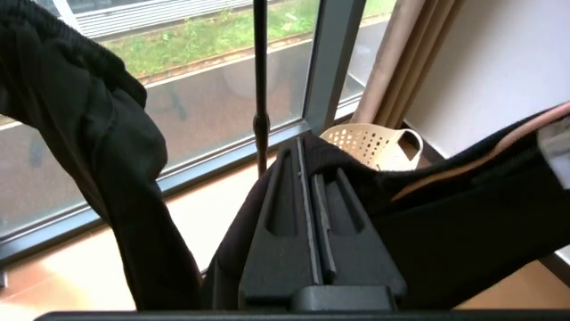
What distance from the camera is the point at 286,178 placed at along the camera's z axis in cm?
11.2

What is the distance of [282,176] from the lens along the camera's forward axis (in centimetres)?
11.3

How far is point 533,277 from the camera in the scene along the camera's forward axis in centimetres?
122.0
